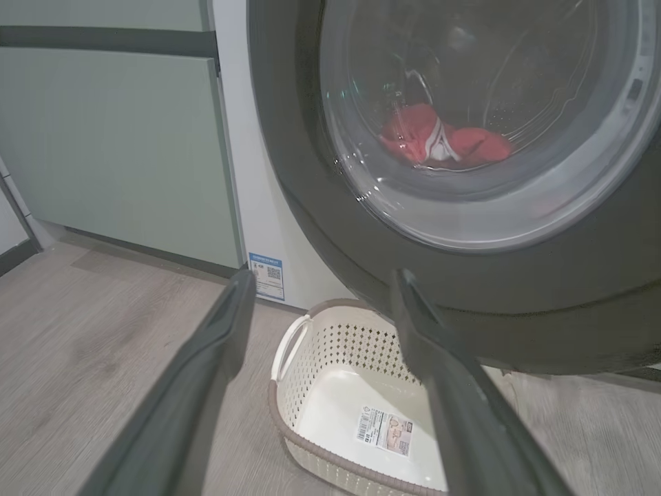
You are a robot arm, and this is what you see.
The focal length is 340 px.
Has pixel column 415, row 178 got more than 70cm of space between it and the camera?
no
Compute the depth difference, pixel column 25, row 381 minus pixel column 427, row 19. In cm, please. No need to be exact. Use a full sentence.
The offset in depth of pixel column 25, row 381 relative to pixel column 427, row 19 is 19cm.
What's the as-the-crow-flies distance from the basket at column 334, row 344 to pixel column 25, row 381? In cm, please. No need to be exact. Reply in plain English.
Straight-line distance, the basket at column 334, row 344 to pixel column 25, row 381: 58cm.
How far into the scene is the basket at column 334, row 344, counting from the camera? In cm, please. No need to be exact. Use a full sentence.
From where the picture was taken, the basket at column 334, row 344 is about 60cm away.
